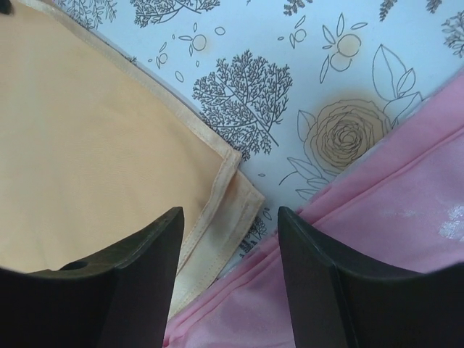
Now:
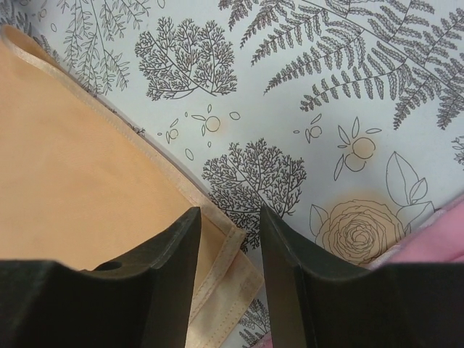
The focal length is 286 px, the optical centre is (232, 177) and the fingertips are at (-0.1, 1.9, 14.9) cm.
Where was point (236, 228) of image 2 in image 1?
[232, 150]
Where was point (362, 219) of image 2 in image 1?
[349, 119]
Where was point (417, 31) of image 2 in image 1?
out of view
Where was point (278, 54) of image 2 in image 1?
out of view
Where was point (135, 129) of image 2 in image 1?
[128, 59]
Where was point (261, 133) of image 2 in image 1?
[246, 44]
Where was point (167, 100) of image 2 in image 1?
[154, 25]
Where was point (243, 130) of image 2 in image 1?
[229, 45]
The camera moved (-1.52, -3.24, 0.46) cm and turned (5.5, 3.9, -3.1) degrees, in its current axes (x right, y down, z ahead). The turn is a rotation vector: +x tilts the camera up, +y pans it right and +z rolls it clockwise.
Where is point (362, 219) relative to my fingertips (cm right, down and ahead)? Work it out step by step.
Match in image 1: (349, 119)
Lens distortion: small
Corrected for the turn = (349, 119) rotated by (-5.5, -3.9, 3.1) degrees = (328, 154)
Disparity in y = 154 - 219 = -65 px
Pixels from centre = 154 - 177 = -23 px
Depth = (focal length · move down - pixels from centre · move ahead) / disparity = (286 · (-3.24) - (-23) · 0.46) / (-65) = (-926.64 - (-10.58)) / (-65) = -916.06 / (-65) = 14.1 cm
Right of the camera = (x - centre x) · depth / focal length = (362 - 232) · 14.1 / 286 = 6.4 cm
Down from the camera = (y - centre y) · depth / focal length = (219 - 177) · 14.1 / 286 = 2.1 cm
From the fingertips = (right, down, depth) - fingertips = (6.4, 2.1, 14.1) - (-0.1, 1.9, 14.9) = (6.5, 0.2, -0.8) cm
Between the fingers? no
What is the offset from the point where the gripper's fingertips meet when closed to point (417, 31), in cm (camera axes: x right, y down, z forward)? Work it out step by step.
Match in image 1: out of view, so can't triangulate
Estimated depth ≈ 13.3 cm
Right of the camera ≈ 8.8 cm
Down from the camera ≈ -6.9 cm
From the fingertips = (right, down, depth) - fingertips = (8.8, -6.9, 13.3) - (-0.1, 1.9, 14.9) = (8.9, -8.8, -1.6) cm
Between the fingers? no
